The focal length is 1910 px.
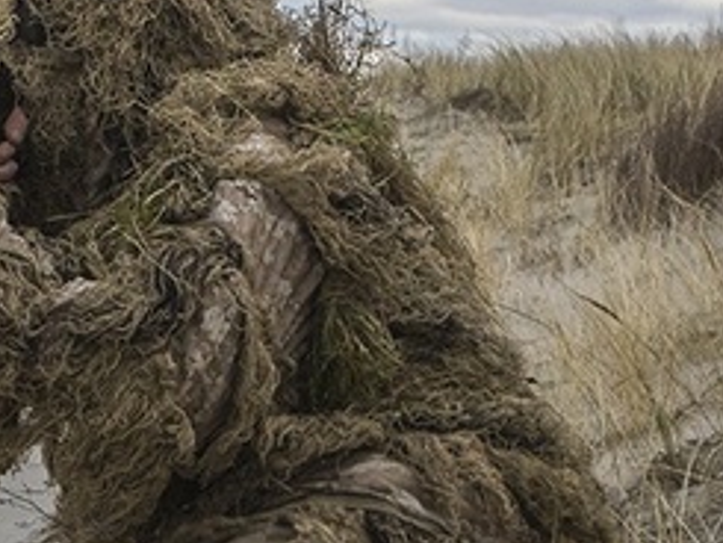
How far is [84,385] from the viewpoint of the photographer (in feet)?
10.2

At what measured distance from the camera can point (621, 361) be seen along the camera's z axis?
660 cm

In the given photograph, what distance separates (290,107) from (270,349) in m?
0.64

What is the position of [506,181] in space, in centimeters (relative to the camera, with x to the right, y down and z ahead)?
(80, -50, 1070)

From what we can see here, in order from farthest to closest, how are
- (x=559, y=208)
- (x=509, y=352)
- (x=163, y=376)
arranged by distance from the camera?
(x=559, y=208), (x=509, y=352), (x=163, y=376)

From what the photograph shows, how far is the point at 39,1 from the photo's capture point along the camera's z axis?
3904 mm

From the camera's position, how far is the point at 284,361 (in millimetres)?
3509

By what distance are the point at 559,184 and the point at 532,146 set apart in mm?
1079

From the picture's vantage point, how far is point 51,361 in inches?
122

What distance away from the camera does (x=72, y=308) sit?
3.09m

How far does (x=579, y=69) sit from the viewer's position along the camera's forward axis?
43.3 feet

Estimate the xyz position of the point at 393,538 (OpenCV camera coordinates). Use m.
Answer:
(0.05, 0.45, 3.25)

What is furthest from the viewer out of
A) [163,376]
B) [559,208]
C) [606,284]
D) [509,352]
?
[559,208]

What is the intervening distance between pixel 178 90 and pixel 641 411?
3259 mm

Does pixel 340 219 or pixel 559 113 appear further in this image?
pixel 559 113

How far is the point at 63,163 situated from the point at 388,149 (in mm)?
682

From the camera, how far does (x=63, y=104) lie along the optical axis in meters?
3.88

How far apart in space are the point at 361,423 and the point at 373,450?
0.06 meters

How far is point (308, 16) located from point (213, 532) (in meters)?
1.35

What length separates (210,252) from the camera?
3.27 meters

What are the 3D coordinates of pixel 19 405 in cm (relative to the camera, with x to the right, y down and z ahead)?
(-57, 22, 316)

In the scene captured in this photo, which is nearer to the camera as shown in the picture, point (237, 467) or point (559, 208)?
point (237, 467)
